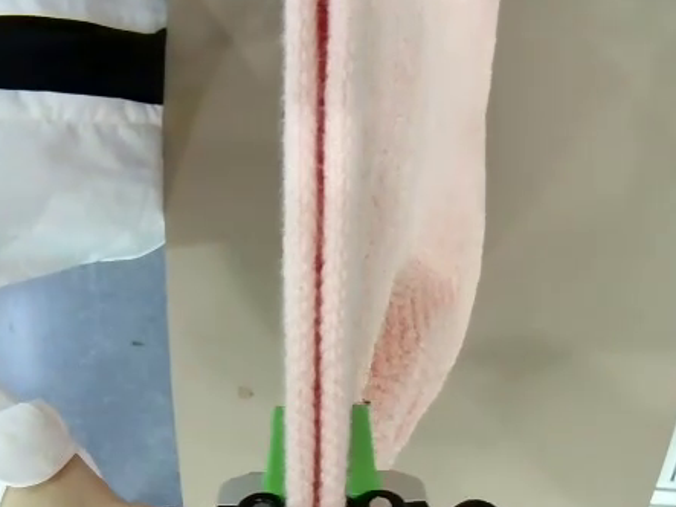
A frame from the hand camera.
- the spot at pixel [666, 269] distance from lens: 48.3 centimetres
- camera depth of the spot at pixel [531, 484]: 55.9 centimetres
- true distance the spot at pixel [156, 400] to the spot at pixel [666, 269]: 165.2 centimetres
- front-most of the spot at pixel [624, 130], the spot at pixel [38, 353]: the spot at pixel [624, 130]
- the spot at pixel [167, 385] depth value: 173.0 centimetres
- the spot at pixel [156, 400] distance from viewpoint: 175.5 centimetres
- depth reading for the spot at pixel [574, 98]: 48.0 centimetres
